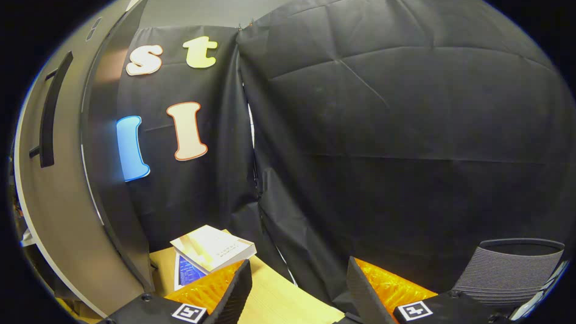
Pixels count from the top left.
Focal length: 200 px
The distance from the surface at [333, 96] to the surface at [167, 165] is 712 mm.
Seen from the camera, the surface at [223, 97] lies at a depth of 947 mm.
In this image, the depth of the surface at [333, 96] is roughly 569 mm.
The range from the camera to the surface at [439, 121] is 375 mm.
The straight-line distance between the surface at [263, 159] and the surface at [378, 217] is 616 mm.
